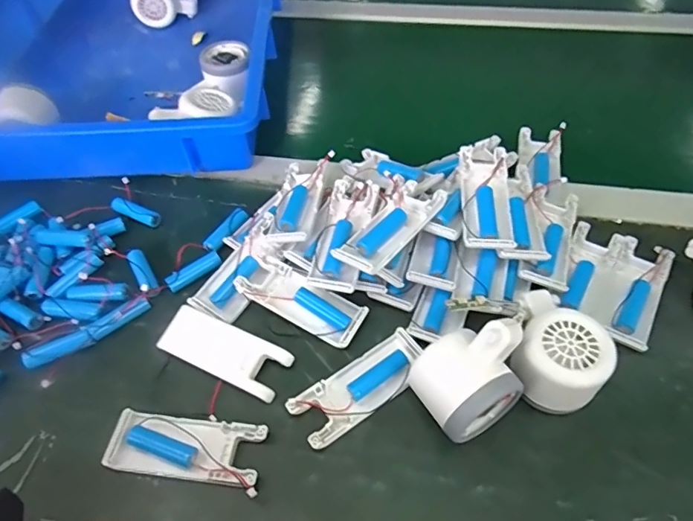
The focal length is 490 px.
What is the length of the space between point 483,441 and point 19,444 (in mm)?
329

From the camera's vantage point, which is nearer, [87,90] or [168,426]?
[168,426]

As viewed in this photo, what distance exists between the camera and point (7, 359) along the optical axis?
395 mm

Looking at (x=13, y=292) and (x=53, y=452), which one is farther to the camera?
(x=13, y=292)

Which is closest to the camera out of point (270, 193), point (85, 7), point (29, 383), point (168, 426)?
point (168, 426)

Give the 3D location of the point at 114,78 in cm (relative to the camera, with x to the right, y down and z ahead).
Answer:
(-29.6, -23.2, 62.5)

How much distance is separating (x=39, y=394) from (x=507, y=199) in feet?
1.324

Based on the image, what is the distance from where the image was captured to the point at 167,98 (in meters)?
0.541

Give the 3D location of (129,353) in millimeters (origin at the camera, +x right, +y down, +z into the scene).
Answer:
(-176, 75, 396)

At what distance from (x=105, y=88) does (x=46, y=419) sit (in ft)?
1.398

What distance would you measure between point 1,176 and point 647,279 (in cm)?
62.2

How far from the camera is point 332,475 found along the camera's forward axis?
33.1 centimetres

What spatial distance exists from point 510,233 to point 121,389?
0.327 metres

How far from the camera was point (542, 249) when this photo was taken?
390 mm

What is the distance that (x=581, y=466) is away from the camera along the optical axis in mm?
326

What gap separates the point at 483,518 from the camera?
307 millimetres

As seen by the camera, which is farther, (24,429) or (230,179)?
(230,179)

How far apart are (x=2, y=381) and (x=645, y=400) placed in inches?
18.98

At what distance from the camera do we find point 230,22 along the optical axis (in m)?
0.744

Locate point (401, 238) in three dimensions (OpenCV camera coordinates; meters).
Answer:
(0.043, -0.017, 0.382)

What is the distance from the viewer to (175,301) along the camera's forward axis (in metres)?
0.423

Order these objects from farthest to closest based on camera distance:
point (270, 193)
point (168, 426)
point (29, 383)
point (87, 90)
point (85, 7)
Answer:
point (85, 7)
point (87, 90)
point (270, 193)
point (29, 383)
point (168, 426)

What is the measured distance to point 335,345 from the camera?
1.248 ft
